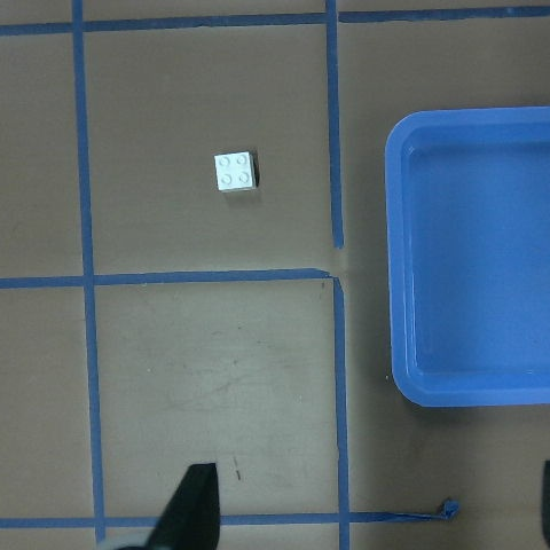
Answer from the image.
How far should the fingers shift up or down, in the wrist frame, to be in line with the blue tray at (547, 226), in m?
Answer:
Up: 0.066m
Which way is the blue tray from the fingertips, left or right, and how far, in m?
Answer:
Right: 0.178m
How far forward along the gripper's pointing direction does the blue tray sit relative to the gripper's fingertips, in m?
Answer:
Approx. 0.352m
